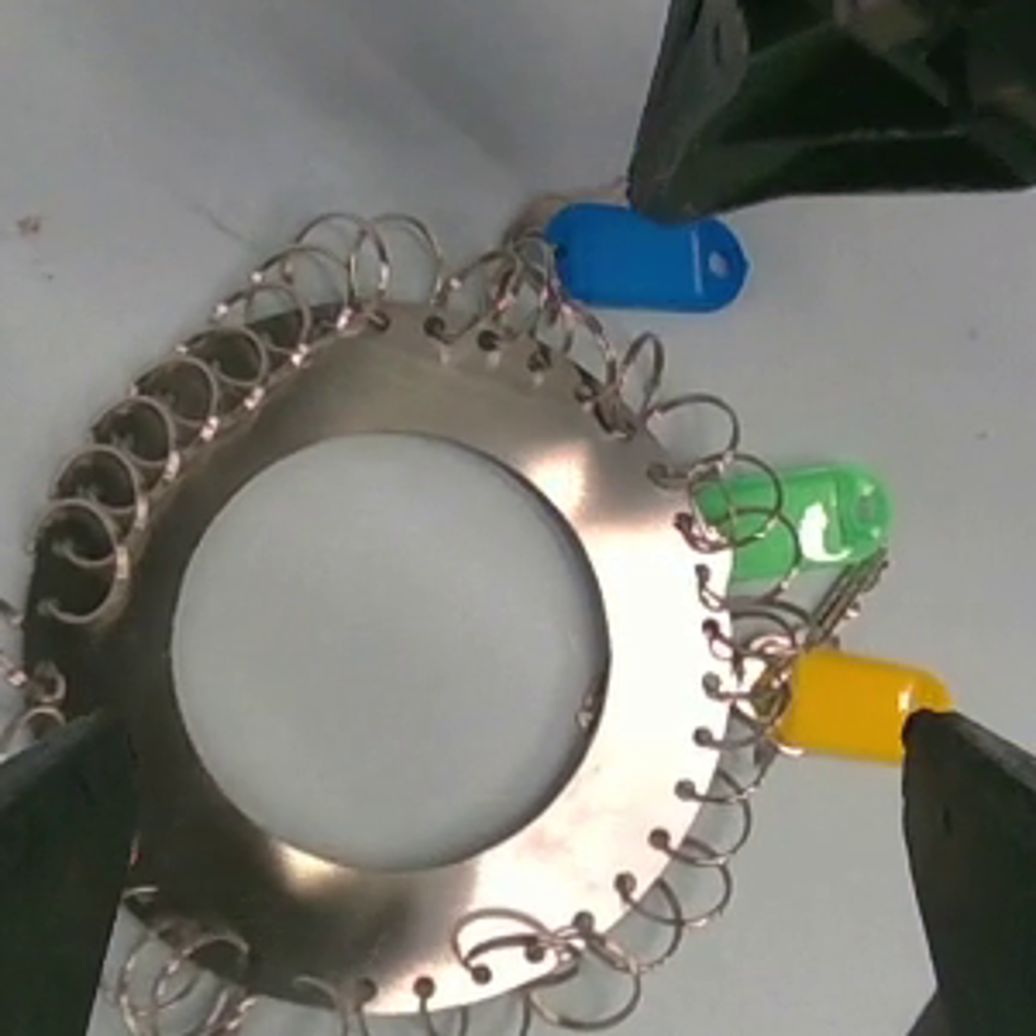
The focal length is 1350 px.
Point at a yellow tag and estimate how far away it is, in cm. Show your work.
Pixel: (848, 710)
Opposite edges: (858, 758), (877, 660)
Size in pixels = sqrt((877 - 858)**2 + (758 - 660)**2) = 100 px
Physical size ~ 2.2 cm
Depth = focal length * physical size / size in pixels = 1350 * 2.2 / 100 = 29.7 cm
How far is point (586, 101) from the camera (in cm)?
29.4
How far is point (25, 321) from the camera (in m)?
0.254
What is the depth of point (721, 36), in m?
0.198
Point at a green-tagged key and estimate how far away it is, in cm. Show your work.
Pixel: (834, 507)
Opposite edges: (783, 468), (809, 565)
Size in pixels = sqrt((809 - 783)**2 + (565 - 468)**2) = 100 px
Physical size ~ 2.2 cm
Depth = focal length * physical size / size in pixels = 1350 * 2.2 / 100 = 29.7 cm
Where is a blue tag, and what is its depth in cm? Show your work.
Pixel: (628, 263)
Opposite edges: (554, 253), (743, 263)
Size in pixels = sqrt((743 - 554)**2 + (263 - 253)**2) = 189 px
Physical size ~ 4.3 cm
Depth = focal length * physical size / size in pixels = 1350 * 4.3 / 189 = 30.7 cm
